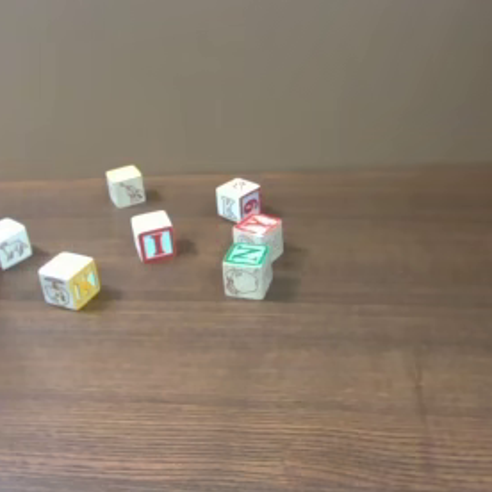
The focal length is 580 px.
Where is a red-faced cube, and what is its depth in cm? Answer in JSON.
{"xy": [150, 225], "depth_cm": 47.8}
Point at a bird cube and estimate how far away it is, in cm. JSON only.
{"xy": [68, 273], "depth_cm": 42.3}
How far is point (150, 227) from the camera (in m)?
0.476
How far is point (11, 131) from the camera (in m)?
0.639
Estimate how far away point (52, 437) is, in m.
0.324
